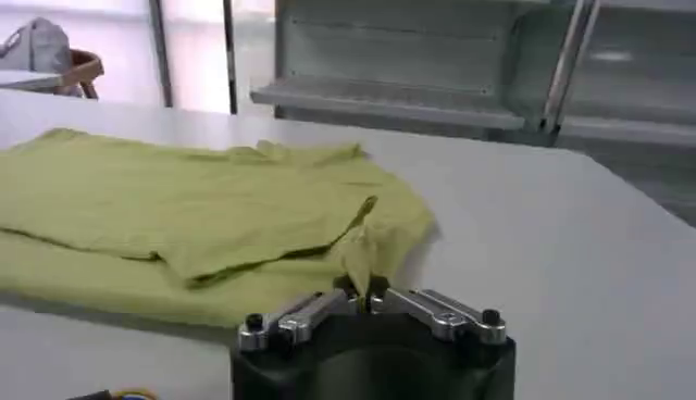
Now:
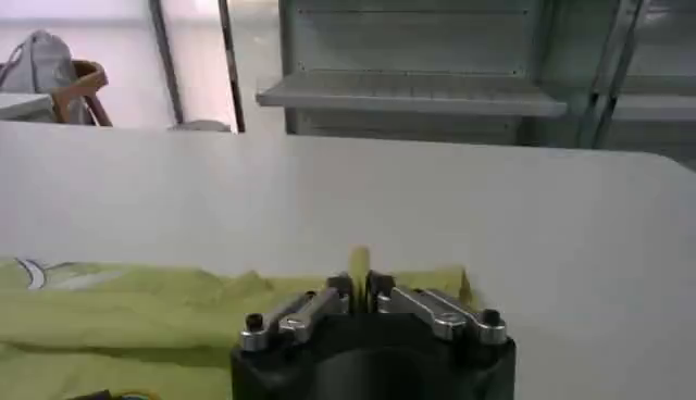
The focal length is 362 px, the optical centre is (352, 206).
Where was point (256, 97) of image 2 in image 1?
[250, 95]
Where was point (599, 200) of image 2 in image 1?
[525, 176]
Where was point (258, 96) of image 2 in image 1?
[252, 93]
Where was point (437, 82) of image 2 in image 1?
[415, 93]
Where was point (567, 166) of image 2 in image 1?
[507, 155]
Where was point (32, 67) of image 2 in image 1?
[29, 51]
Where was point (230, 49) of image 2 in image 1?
[231, 50]
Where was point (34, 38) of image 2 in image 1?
[34, 25]
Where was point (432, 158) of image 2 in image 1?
[402, 143]
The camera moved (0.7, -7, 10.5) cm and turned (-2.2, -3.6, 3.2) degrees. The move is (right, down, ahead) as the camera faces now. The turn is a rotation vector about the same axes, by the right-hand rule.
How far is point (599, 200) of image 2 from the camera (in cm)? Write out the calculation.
Same point in image 1: (525, 176)
Lens distortion: small
Corrected for the turn = (525, 176) rotated by (2.2, 3.6, -3.2) degrees = (552, 150)
Disparity in y = 150 - 200 = -50 px
Pixels from centre = 150 - 206 = -56 px
Depth = (focal length · move down - pixels from centre · move ahead) / disparity = (362 · (-7) - (-56) · 10.5) / (-50) = (-2534 - (-588)) / (-50) = -1946 / (-50) = 38.9 cm
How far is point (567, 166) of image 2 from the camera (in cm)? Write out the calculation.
Same point in image 1: (507, 155)
Lens distortion: small
Corrected for the turn = (507, 155) rotated by (2.2, 3.6, -3.2) degrees = (532, 129)
Disparity in y = 129 - 166 = -37 px
Pixels from centre = 129 - 206 = -77 px
Depth = (focal length · move down - pixels from centre · move ahead) / disparity = (362 · (-7) - (-77) · 10.5) / (-37) = (-2534 - (-808.5)) / (-37) = -1725.5 / (-37) = 46.6 cm
